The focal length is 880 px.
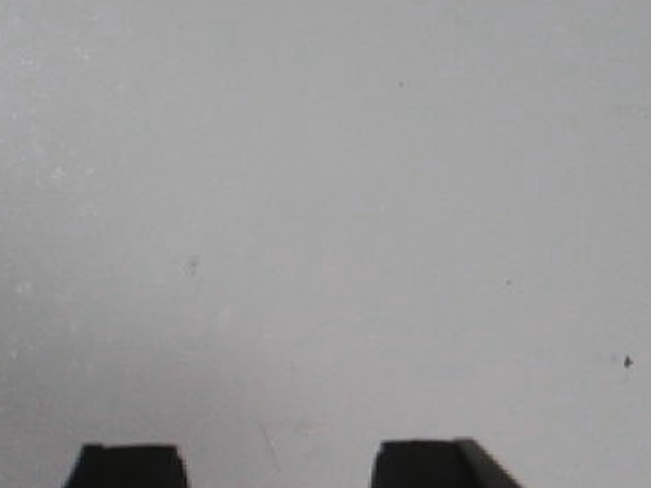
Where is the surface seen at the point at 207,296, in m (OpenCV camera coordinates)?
(-0.038, 0.017, 0.279)

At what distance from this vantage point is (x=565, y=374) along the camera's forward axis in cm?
30.1

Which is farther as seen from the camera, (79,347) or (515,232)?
(515,232)

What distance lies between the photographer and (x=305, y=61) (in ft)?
1.05

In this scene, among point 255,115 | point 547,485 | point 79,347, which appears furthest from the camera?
point 255,115

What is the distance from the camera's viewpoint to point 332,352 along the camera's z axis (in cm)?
28.3

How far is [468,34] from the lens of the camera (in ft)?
1.12

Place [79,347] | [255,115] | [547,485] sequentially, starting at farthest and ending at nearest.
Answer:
[255,115], [547,485], [79,347]

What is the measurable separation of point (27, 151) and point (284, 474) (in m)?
0.13

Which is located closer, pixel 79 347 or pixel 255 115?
pixel 79 347

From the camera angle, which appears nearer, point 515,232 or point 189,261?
point 189,261

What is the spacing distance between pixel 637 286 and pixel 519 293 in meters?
0.04

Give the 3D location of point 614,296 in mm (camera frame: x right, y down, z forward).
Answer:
(100, 19, 316)

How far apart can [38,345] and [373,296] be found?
0.355ft

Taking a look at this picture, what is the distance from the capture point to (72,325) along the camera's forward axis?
26.4 cm

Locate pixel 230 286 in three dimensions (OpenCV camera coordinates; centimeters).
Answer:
(-3.1, 1.4, 28.2)

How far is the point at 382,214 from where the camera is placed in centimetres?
30.6

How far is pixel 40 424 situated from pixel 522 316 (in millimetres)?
161

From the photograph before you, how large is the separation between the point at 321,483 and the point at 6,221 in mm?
127

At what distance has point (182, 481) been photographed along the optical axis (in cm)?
10.2

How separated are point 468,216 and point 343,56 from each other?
74 millimetres

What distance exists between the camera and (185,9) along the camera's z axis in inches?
12.42

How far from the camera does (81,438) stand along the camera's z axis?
9.96 inches
